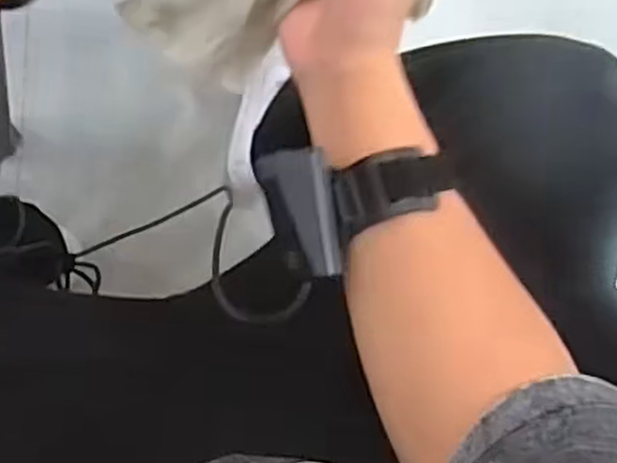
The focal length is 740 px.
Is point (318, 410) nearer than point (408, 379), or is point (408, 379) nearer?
point (408, 379)

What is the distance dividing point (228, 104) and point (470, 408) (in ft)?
2.074

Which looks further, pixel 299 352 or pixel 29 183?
pixel 29 183

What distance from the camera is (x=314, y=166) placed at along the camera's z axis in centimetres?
40.0

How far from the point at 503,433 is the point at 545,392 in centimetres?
3.0

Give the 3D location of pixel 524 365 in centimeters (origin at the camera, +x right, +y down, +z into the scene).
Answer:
(10.0, 6.3, 37.7)

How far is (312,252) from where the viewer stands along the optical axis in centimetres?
39.4

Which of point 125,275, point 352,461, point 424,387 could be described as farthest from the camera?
point 125,275

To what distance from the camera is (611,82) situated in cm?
56.0

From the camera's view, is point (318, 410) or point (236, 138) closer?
point (318, 410)

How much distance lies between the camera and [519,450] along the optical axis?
1.148ft

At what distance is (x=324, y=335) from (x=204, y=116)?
0.527 m

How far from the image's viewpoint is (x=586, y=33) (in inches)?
50.99

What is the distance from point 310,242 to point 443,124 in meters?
0.267

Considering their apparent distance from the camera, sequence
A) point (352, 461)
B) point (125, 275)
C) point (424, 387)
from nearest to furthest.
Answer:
1. point (424, 387)
2. point (352, 461)
3. point (125, 275)

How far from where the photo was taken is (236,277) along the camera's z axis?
1.615 ft

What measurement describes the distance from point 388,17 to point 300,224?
12.1cm

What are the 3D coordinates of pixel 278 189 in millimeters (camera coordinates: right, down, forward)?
(-17, -23, 391)

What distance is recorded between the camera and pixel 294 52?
437 mm

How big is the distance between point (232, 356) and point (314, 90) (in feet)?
0.561

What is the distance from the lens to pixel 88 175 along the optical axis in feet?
3.067

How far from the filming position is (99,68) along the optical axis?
36.16 inches

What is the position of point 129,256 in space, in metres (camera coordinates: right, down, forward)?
(-0.220, 0.031, 0.887)
